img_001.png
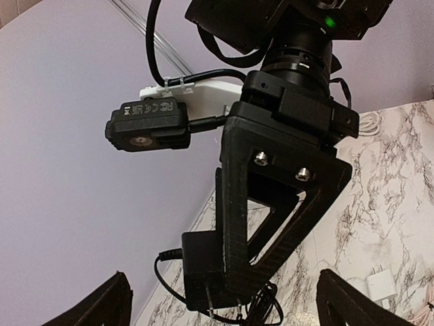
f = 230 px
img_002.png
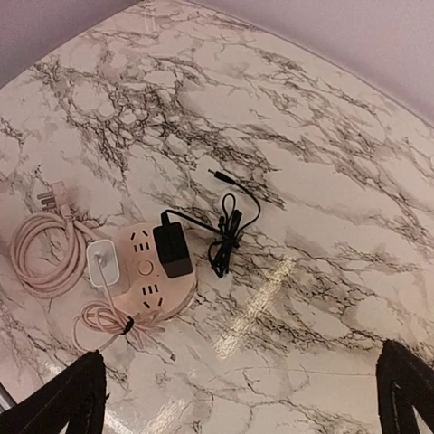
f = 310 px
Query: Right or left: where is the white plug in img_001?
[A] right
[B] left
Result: [A] right
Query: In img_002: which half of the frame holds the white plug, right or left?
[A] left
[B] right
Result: [A] left
